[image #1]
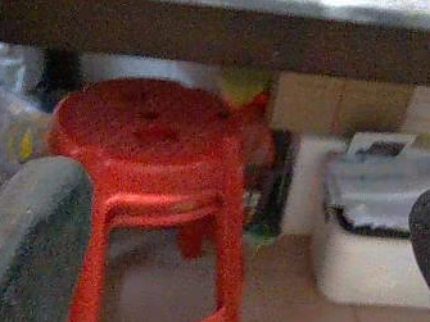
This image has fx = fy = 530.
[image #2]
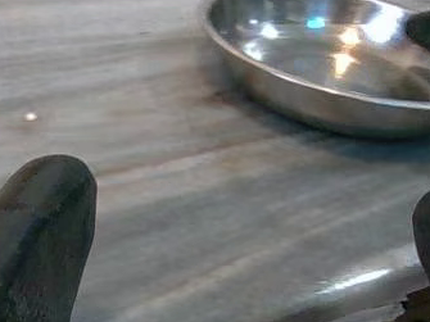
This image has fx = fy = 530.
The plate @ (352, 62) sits 0.30 meters from the camera.
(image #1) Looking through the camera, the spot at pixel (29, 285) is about 0.07 meters away.
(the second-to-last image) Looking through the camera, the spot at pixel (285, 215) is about 1.26 meters away.
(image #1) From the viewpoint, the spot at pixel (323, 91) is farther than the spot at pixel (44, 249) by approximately 1.02 meters.
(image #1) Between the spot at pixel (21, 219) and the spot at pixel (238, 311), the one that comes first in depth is the spot at pixel (21, 219).
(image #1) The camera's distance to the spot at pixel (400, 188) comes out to 1.02 meters.
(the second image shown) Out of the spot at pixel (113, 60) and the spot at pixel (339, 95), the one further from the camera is the spot at pixel (113, 60).
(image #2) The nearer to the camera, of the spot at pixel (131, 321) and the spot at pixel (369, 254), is the spot at pixel (131, 321).
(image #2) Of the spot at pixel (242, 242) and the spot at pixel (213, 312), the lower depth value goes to the spot at pixel (213, 312).
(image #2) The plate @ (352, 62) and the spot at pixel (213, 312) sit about 0.20 meters from each other.
